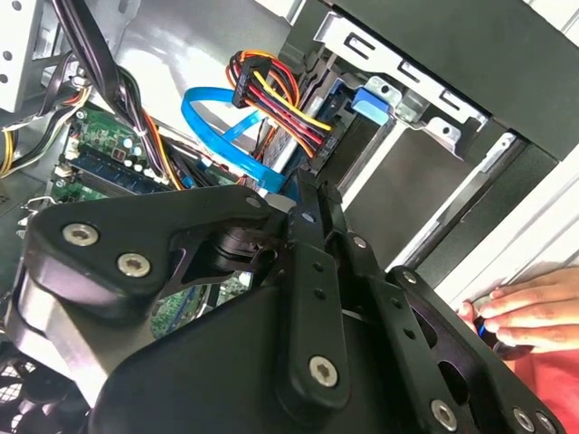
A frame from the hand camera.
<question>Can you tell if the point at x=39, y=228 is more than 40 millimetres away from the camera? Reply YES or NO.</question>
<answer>YES</answer>
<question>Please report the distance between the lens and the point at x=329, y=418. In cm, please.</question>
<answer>About 6.2 centimetres</answer>
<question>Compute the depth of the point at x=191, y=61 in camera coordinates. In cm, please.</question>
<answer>About 29.7 centimetres</answer>
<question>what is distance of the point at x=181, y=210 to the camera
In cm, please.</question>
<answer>About 9.4 centimetres</answer>
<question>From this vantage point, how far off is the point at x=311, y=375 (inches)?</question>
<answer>About 2.5 inches</answer>
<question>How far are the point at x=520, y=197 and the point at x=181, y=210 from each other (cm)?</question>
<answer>About 15.4 centimetres</answer>
